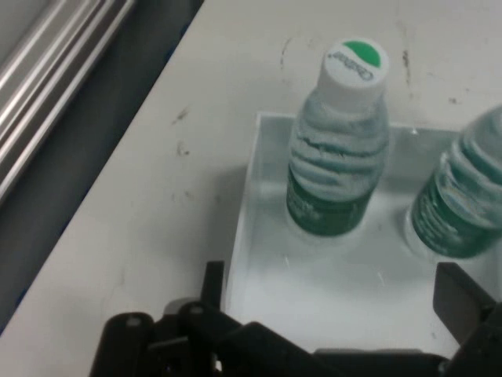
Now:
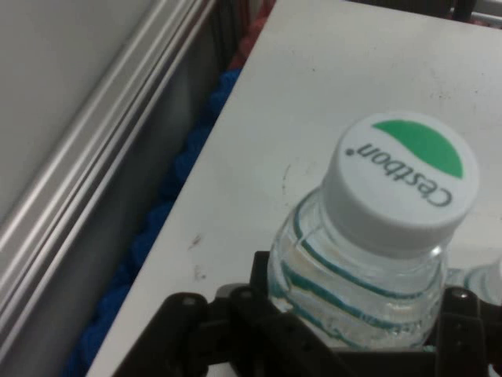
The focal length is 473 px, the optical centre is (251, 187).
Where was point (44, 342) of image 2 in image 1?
[22, 226]
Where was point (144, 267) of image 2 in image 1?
[123, 141]
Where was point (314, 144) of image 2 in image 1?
[320, 17]
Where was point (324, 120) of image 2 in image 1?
out of view
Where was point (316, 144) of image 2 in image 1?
[322, 17]
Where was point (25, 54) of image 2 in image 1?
out of view
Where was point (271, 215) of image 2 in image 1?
[265, 92]
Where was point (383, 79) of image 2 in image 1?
out of view
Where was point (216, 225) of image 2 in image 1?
[204, 100]
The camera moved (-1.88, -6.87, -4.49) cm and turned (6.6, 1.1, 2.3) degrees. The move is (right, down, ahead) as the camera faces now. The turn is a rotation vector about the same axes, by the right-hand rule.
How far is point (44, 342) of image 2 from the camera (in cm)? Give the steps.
Match in image 1: (22, 226)
Lens distortion: small
Without the rotation = (22, 226) rotated by (-6.6, -1.1, -2.3) degrees = (9, 292)
Shift in y = 292 - 342 = -50 px
Pixels from centre = 292 - 187 = 105 px
Depth = (focal length × move down - pixels from centre × move ahead) / shift = (473 × (-6.87) - 105 × (-4.49)) / (-50) = (-3249.51 - (-471.45)) / (-50) = -2778.06 / (-50) = 55.6 cm
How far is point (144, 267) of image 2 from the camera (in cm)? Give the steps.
Match in image 1: (123, 141)
Lens distortion: small
Without the rotation = (123, 141) rotated by (-6.6, -1.1, -2.3) degrees = (113, 201)
Shift in y = 201 - 267 = -66 px
Pixels from centre = 201 - 187 = 14 px
Depth = (focal length × move down - pixels from centre × move ahead) / shift = (473 × (-6.87) - 14 × (-4.49)) / (-66) = (-3249.51 - (-62.86)) / (-66) = -3186.65 / (-66) = 48.3 cm
